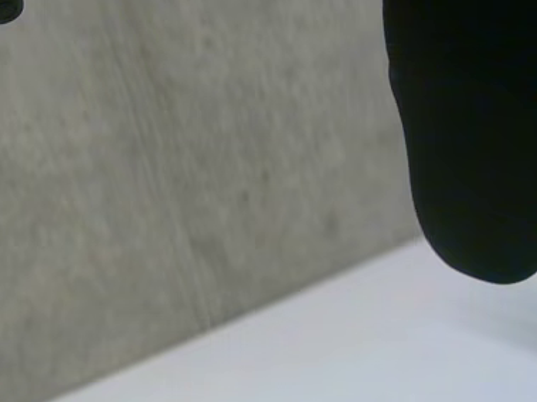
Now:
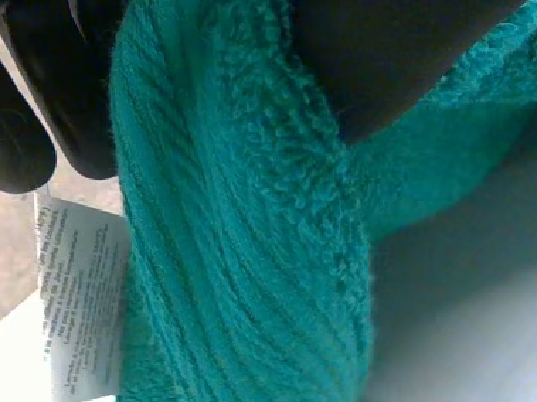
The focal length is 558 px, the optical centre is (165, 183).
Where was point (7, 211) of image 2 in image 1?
[7, 332]
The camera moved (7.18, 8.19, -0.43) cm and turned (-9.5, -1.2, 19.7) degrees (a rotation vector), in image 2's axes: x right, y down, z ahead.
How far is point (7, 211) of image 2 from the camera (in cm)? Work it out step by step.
In image 1: (7, 332)
Lens distortion: small
With the camera's turn undone = (7, 332) rotated by (9.5, 1.2, -19.7) degrees = (66, 278)
Disparity in y = 278 - 211 = 67 px
Pixels from centre = 278 - 183 = 95 px
Depth = (focal length * move down - pixels from centre * move ahead) / disparity = (558 * 8.19 - 95 * (-0.43)) / 67 = (4570.02 - (-40.85)) / 67 = 4610.87 / 67 = 68.8 cm
